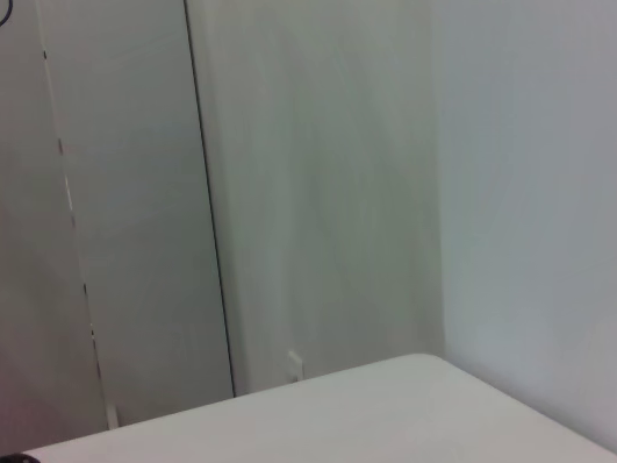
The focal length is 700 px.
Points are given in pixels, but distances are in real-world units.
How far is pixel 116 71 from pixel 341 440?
3.949 ft

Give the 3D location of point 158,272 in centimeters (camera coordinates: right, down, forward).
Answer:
(-35.7, 9.9, 169.9)

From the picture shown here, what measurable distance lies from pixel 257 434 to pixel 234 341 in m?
1.06

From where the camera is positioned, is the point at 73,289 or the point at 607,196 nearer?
the point at 607,196

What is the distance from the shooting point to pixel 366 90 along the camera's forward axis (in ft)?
3.27

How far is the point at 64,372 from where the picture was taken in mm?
1678

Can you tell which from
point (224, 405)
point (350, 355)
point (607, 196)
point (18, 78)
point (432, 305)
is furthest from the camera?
point (18, 78)

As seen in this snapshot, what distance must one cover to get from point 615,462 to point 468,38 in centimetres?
39.0

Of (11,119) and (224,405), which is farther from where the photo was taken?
(11,119)

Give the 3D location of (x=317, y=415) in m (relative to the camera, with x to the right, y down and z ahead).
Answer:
(0.009, 0.179, 0.686)

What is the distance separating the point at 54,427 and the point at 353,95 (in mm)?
1141

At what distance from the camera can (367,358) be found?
3.610ft

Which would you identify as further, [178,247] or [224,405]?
[178,247]

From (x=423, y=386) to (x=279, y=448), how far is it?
18.3cm

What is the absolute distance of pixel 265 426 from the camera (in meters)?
0.67

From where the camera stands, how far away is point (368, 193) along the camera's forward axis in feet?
3.37

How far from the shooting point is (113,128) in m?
1.62

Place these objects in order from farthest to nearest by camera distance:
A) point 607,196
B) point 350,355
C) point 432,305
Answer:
1. point 350,355
2. point 432,305
3. point 607,196

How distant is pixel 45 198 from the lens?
160.6 centimetres

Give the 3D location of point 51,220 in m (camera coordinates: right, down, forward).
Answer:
(-0.576, -0.025, 1.619)

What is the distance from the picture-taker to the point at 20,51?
1544 millimetres

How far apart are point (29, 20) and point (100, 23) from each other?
143 mm

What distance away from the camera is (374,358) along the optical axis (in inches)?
42.57
